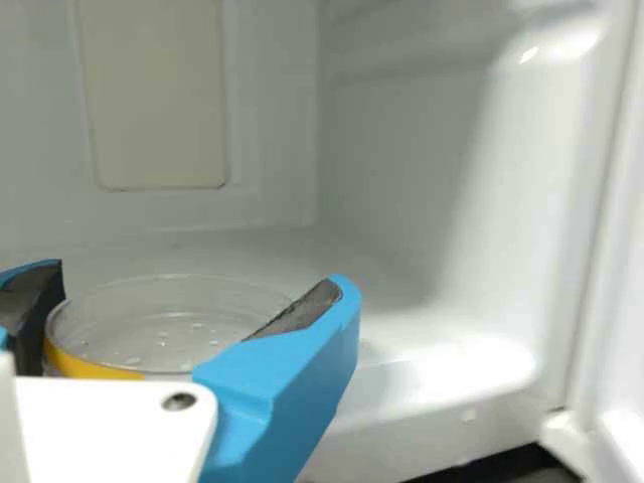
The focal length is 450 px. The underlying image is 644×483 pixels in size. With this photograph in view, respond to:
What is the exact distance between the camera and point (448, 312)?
0.779ft

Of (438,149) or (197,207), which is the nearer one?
(438,149)

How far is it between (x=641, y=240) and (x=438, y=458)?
4.30 inches

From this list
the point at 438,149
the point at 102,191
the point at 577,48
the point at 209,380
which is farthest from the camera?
the point at 102,191

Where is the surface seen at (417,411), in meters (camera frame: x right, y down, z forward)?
(0.036, 0.063, 0.170)

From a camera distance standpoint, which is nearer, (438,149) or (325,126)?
(438,149)

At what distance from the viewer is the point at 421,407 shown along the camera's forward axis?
0.560ft

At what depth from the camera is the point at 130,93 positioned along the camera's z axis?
34.5 cm

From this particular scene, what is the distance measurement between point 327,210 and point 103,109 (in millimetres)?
189

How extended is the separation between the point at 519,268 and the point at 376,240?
0.431ft

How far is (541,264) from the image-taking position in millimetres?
180

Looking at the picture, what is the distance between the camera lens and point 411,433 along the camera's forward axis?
171 mm

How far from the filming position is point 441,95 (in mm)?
234

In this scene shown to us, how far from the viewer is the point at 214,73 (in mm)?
358

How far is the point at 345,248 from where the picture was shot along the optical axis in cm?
34.5

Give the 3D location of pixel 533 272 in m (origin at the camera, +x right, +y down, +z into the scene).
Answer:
(0.086, 0.013, 0.184)

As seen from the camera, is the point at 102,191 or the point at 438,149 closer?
the point at 438,149

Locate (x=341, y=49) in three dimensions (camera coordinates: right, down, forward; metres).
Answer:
(0.015, -0.141, 0.337)

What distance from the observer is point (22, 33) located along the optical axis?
1.025 feet

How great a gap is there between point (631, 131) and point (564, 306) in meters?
0.068

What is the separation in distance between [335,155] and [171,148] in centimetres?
13.1

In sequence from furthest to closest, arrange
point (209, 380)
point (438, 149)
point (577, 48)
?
1. point (438, 149)
2. point (577, 48)
3. point (209, 380)

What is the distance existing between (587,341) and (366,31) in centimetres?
22.9
